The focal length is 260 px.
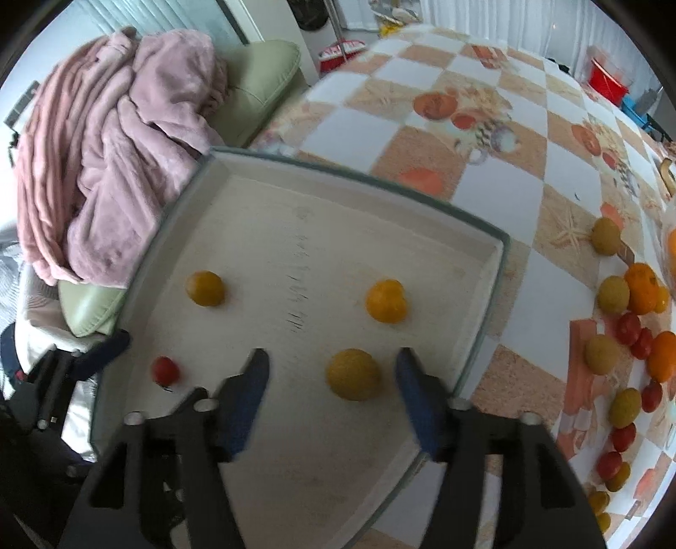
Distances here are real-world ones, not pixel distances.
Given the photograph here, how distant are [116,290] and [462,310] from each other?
64.8 centimetres

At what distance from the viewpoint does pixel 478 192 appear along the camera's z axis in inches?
5.85

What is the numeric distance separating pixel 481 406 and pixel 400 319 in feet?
0.225

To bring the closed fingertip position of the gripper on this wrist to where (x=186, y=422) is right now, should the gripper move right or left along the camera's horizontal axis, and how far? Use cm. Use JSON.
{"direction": "left", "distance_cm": 4.5}

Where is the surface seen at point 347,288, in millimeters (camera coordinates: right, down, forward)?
(9, 0, 145)

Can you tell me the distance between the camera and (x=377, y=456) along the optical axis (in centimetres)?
11.6

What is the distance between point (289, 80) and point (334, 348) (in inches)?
27.44

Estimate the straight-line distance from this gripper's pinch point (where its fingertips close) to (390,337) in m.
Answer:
0.032

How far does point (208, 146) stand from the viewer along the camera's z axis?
1.260 ft

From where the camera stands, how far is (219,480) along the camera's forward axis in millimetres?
46

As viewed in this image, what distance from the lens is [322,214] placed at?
0.534 feet

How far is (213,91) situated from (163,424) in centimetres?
64.3

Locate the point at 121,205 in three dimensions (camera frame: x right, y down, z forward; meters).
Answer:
(-0.380, -0.151, 0.338)

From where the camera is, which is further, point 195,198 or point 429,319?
point 195,198

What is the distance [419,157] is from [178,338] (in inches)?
8.75

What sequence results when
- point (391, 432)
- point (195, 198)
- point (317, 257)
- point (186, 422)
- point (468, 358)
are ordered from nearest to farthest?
point (186, 422)
point (468, 358)
point (391, 432)
point (317, 257)
point (195, 198)

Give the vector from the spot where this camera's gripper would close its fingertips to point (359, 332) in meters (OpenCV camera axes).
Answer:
(0.014, -0.013, 0.008)

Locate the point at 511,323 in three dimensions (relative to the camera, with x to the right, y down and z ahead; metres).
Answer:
(0.102, 0.020, 0.121)

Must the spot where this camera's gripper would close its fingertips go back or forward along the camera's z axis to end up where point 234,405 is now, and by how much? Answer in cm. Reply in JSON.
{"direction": "back", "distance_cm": 5.5}

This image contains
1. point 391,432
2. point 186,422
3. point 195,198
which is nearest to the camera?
point 186,422

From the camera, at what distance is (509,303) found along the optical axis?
12.4 cm

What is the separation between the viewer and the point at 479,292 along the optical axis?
121 millimetres

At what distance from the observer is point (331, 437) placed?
0.124 m

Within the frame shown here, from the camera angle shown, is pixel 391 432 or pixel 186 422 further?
pixel 391 432

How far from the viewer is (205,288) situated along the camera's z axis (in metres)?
0.150

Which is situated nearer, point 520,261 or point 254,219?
point 520,261

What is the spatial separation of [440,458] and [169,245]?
211 millimetres
